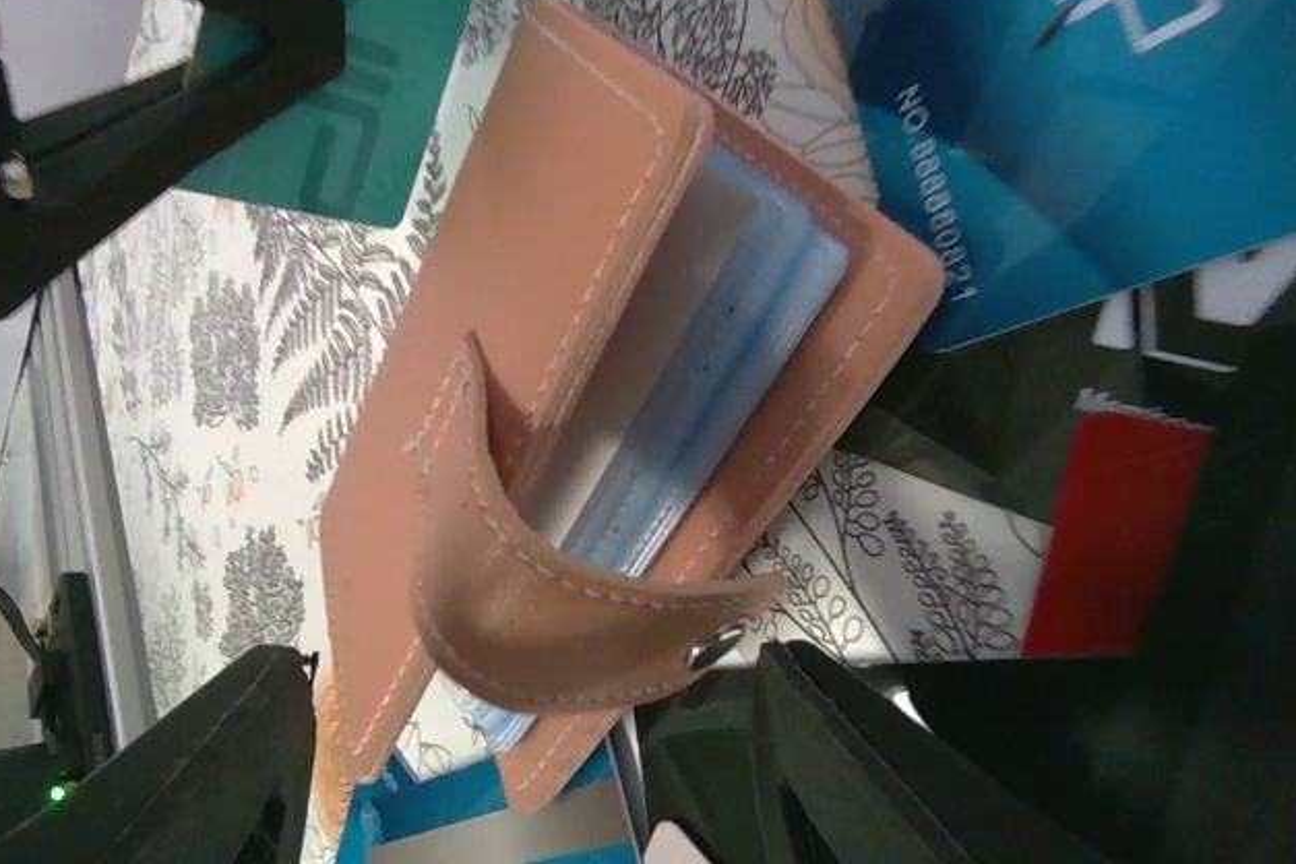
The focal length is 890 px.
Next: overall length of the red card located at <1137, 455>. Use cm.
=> I'd put the red card located at <1137, 455> at 2.4 cm.
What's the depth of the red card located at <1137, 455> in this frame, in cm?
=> Roughly 8.3 cm from the viewpoint.
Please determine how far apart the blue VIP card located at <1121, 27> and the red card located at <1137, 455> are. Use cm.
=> Around 4.2 cm, point to point.
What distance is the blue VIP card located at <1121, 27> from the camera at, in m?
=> Depth: 0.087 m.
